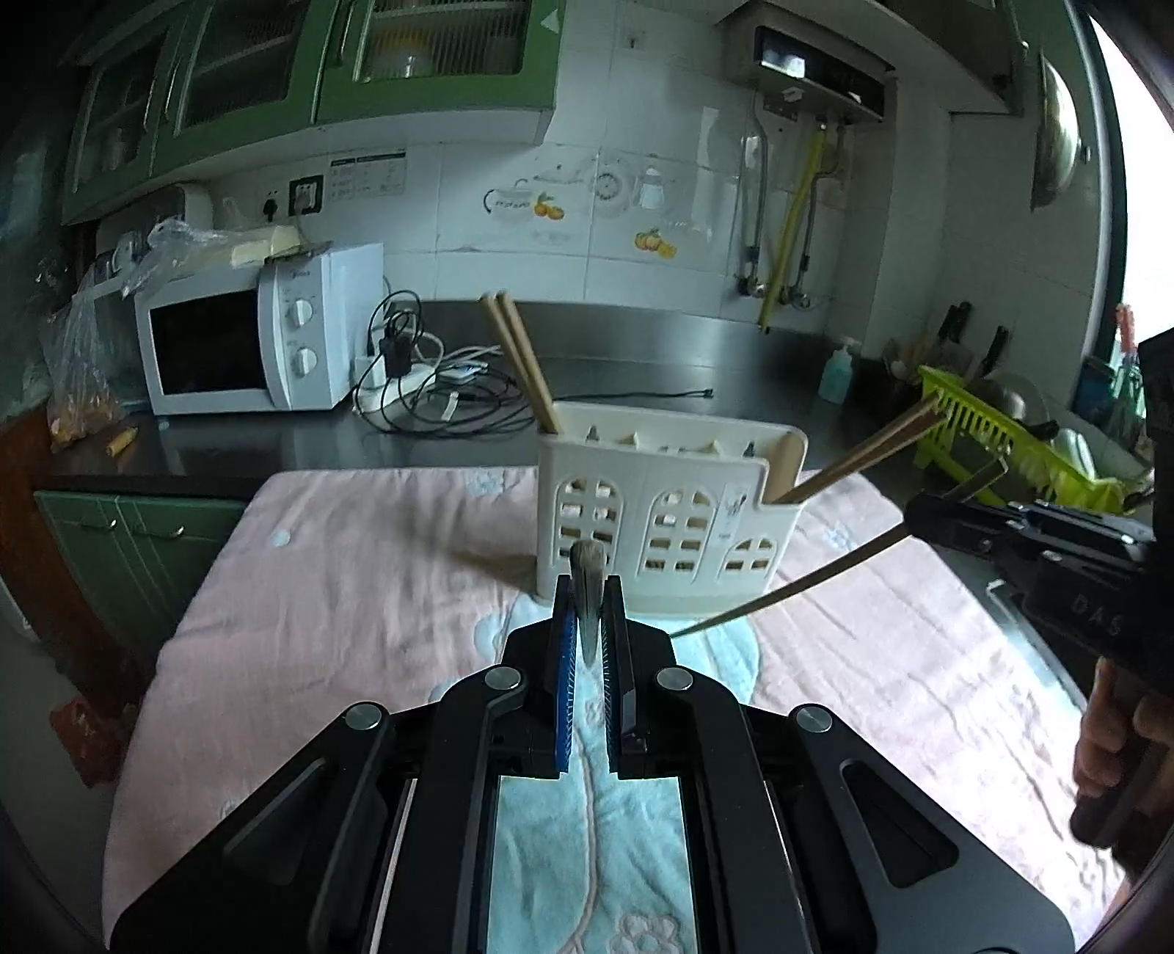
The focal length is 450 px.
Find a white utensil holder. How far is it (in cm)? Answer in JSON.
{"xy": [666, 488], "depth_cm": 28.0}
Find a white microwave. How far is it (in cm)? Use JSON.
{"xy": [271, 336], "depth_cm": 51.3}
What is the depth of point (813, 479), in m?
0.29
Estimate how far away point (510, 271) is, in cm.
88.6
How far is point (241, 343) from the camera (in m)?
0.52
